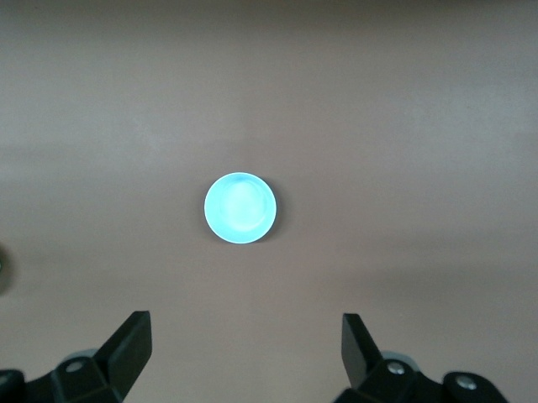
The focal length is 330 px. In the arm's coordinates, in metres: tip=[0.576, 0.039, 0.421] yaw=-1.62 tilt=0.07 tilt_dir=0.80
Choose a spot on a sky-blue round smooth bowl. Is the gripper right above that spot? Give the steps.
Sky-blue round smooth bowl: pixel (239, 207)
Spot straight below the gripper: (275, 219)
Offset right in the image ≈ -0.062 m
Offset up in the image ≈ 0.022 m
Image right, in the arm's axes = (cos(yaw), sin(yaw)) = (cos(-1.62), sin(-1.62)) = (-0.049, -0.999)
Image up, in the arm's axes = (-sin(yaw), cos(yaw)) = (0.999, -0.049)
Move = offset right × image right + offset up × image up = -0.062 × (-0.049, -0.999) + 0.022 × (0.999, -0.049) = (0.025, 0.061) m
Goal = tip + move = (0.576, 0.039) + (0.025, 0.061) = (0.601, 0.100) m
Distance to move = √(0.025² + 0.061²) = 0.066 m
Lined up (within 0.02 m)? 0.066 ≥ 0.02, so no
